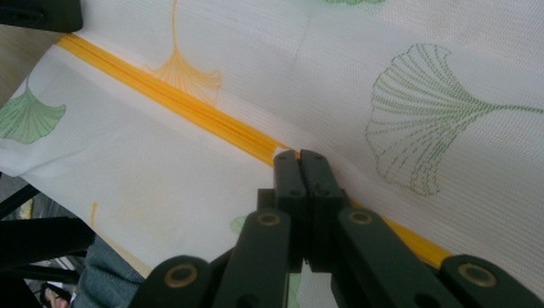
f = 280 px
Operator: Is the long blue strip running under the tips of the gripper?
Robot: The strip is yellow, not blue.
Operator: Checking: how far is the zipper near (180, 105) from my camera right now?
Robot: Roughly 15.1 cm.
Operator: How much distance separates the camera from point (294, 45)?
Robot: It's 12.4 cm away.
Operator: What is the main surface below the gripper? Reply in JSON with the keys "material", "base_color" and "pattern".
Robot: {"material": "fabric", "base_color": "white", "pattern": "fan-shaped leaves"}
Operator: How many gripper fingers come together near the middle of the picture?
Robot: There are two gripper fingers.
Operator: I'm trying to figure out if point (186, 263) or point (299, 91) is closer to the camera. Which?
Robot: Point (186, 263).
